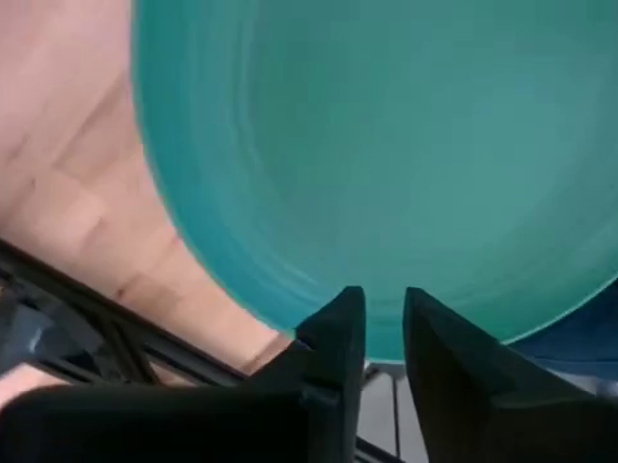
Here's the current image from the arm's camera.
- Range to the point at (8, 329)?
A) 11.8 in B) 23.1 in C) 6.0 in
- A
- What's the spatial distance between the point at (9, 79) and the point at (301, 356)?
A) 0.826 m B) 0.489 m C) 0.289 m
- C
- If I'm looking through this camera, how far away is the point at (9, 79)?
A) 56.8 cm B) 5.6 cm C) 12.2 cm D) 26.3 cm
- D
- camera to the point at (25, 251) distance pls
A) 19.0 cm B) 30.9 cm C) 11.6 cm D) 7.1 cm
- B
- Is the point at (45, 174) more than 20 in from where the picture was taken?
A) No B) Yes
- A
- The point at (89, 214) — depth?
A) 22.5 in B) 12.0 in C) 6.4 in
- B
